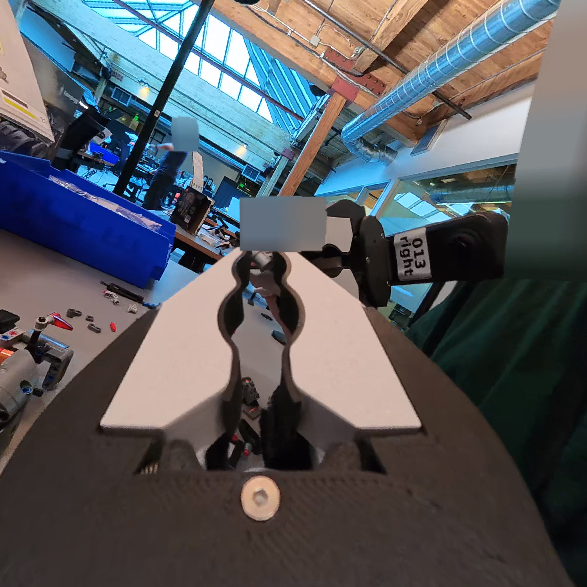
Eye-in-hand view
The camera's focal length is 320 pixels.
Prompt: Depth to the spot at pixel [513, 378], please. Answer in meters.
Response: 0.296 m

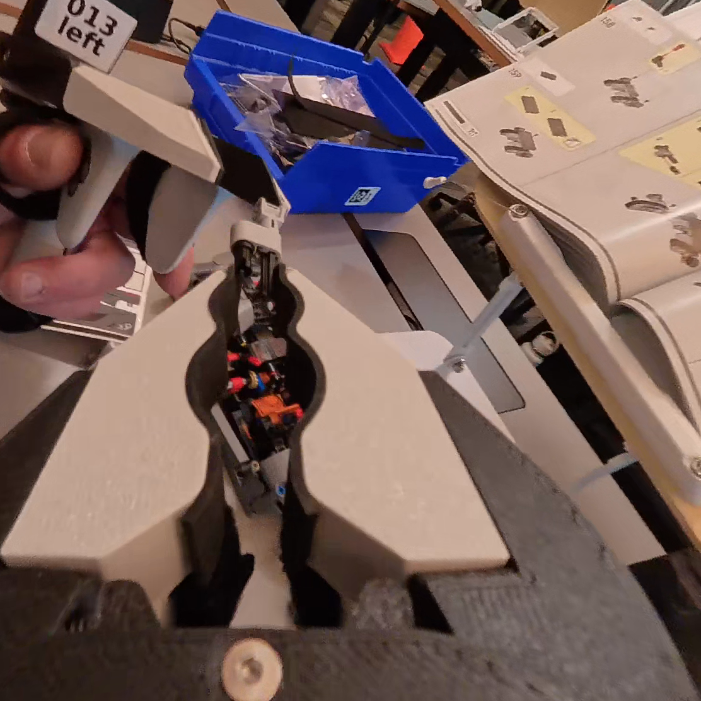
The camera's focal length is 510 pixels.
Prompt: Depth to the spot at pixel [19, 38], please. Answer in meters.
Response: 0.149 m

